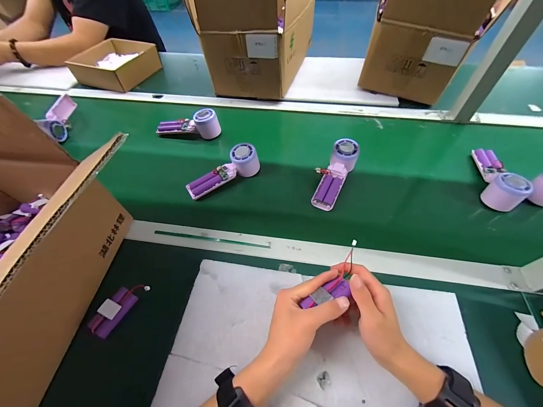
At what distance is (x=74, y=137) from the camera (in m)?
0.671

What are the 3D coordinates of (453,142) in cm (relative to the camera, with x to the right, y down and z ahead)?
(49.6, -16.7, 66.3)

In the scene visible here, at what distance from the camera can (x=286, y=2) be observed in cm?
53.4

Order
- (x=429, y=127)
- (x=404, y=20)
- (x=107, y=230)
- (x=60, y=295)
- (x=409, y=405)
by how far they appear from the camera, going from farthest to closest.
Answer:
(x=429, y=127) > (x=404, y=20) > (x=107, y=230) > (x=60, y=295) > (x=409, y=405)

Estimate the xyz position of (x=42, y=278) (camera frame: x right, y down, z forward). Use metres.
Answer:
(-0.284, 0.093, 0.300)

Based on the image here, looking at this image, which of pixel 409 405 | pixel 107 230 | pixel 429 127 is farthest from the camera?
pixel 429 127

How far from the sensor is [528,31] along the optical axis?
471 millimetres

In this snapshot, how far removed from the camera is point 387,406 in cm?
29.8

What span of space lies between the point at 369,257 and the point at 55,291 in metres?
0.467

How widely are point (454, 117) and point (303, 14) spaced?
0.490 meters

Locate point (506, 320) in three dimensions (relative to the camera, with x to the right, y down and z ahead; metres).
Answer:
(0.342, 0.171, 0.352)

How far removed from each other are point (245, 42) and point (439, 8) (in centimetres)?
43.8

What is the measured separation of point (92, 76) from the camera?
81.5cm

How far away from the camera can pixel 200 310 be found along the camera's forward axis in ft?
1.200

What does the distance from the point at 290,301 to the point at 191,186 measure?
321mm

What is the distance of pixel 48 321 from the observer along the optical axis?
312 millimetres

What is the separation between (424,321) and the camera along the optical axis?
35.1cm

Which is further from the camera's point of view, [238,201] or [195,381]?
[238,201]

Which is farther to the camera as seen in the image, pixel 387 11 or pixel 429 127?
pixel 429 127

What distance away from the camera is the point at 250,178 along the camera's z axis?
57.4cm

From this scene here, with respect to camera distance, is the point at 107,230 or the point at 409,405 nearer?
the point at 409,405

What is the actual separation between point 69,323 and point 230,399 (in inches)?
10.38

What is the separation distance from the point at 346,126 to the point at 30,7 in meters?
1.293
